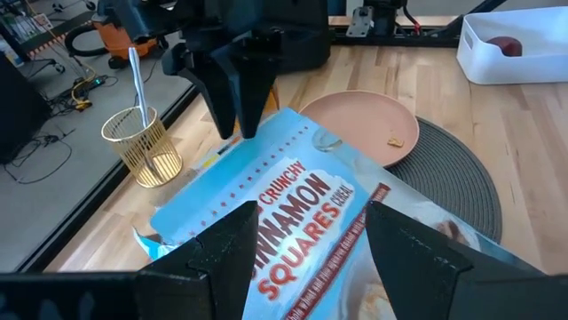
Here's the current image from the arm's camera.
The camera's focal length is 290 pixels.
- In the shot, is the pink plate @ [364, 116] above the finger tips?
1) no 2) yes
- 2)
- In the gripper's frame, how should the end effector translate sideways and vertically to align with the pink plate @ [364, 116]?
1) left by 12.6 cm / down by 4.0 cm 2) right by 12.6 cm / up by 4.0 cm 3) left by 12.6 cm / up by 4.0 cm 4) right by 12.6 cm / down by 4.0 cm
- 4)
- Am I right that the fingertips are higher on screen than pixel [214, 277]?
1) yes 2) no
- 1)
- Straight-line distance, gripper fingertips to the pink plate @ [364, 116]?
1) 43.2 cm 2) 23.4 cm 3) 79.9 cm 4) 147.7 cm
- 1)
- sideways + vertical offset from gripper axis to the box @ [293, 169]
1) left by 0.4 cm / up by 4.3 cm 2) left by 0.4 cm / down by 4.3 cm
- 2)
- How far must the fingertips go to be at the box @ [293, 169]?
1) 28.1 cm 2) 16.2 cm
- 2)
